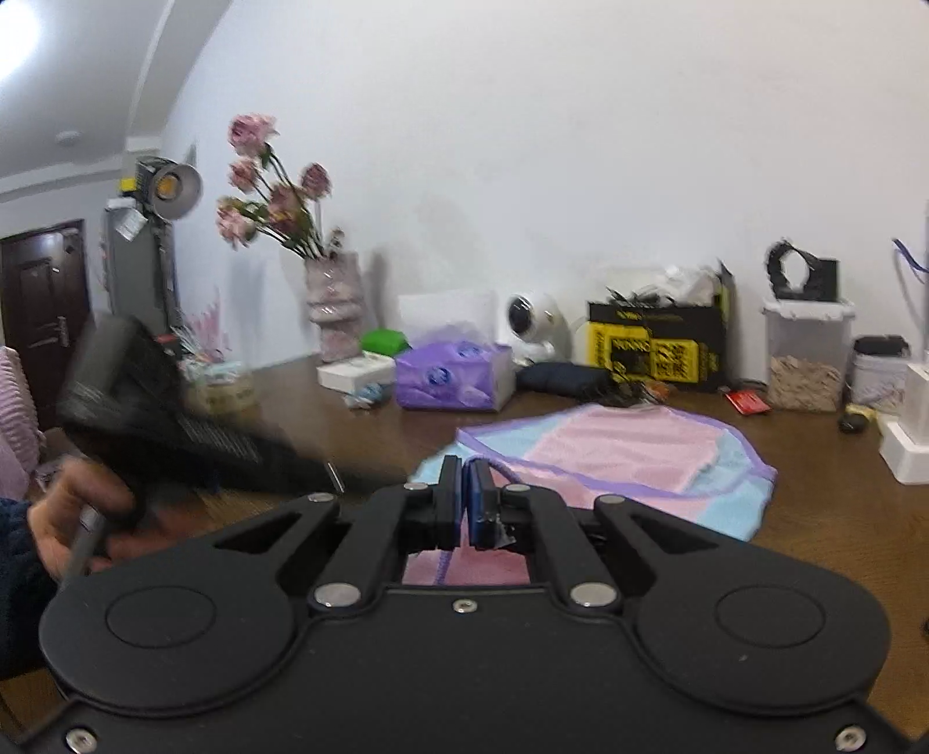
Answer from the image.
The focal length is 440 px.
Q: Rotating the image by a half turn, which half holds the yellow-black box near (679, 347), left or right?
A: Left
Q: If you ran np.flipud on the photo, which side would the yellow-black box near (679, 347) appear on, right or left?
A: Right
